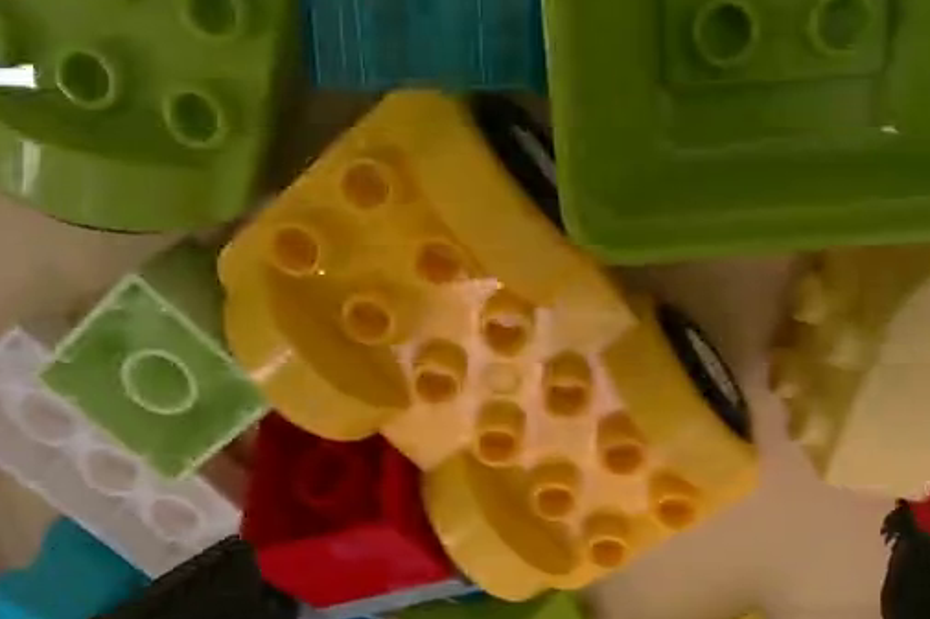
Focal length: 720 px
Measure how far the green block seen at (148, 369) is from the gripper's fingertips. around 9 centimeters
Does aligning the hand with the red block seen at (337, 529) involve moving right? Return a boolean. false
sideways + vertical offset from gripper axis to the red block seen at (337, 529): left: 4 centimeters, down: 2 centimeters
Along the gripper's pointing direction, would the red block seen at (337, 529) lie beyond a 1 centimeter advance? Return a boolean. true
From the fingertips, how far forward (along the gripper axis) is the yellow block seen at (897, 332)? around 3 centimeters
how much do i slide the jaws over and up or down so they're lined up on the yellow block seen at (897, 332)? right: 5 centimeters, up: 2 centimeters
